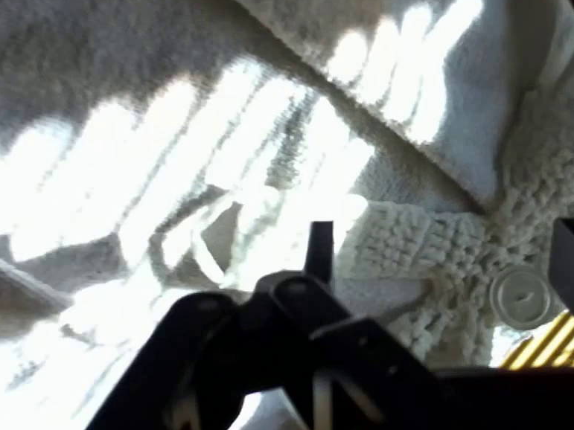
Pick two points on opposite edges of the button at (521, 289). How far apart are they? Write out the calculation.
Physical size: about 3.1 cm
Opposite edges: (521, 266), (521, 329)
Size in the image = 329 - 266 = 63 px
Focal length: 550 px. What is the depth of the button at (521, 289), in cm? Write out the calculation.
Depth = focal length * physical size / size in the image = 550 * 3.1 / 63 = 27.1 cm
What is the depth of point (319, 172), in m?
0.25
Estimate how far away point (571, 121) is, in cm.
26.0
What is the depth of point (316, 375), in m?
0.10
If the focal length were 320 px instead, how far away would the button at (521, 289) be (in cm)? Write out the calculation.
Depth = focal length * physical size / size in the image = 320 * 3.1 / 63 = 15.7 cm
